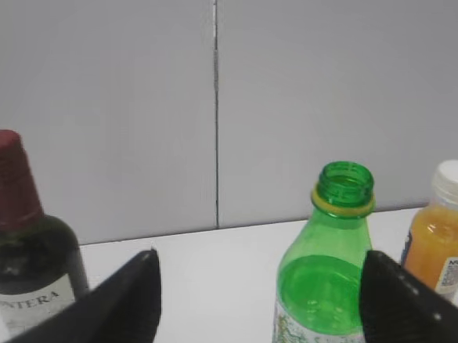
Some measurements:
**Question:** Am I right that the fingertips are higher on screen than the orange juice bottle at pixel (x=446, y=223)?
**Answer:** no

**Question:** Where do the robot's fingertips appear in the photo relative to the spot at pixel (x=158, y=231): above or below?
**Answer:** below

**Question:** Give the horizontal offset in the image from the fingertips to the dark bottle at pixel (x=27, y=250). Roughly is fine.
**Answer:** 16 cm left

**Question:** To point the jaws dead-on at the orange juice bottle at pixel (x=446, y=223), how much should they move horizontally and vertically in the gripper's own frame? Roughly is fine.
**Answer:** 16 cm right, then 8 cm down

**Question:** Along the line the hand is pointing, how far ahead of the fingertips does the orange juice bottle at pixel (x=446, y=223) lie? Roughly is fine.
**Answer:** 19 cm

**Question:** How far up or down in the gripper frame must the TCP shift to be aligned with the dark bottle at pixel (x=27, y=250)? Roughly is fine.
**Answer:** 7 cm down

